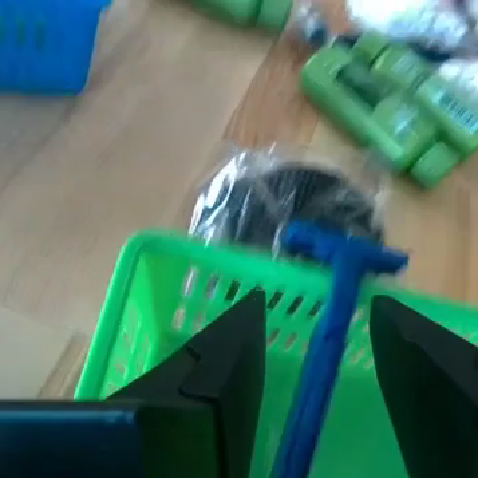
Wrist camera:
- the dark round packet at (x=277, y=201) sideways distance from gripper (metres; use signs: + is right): -0.011
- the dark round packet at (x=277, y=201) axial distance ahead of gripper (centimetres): 10.4
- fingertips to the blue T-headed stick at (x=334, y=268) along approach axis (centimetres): 2.8
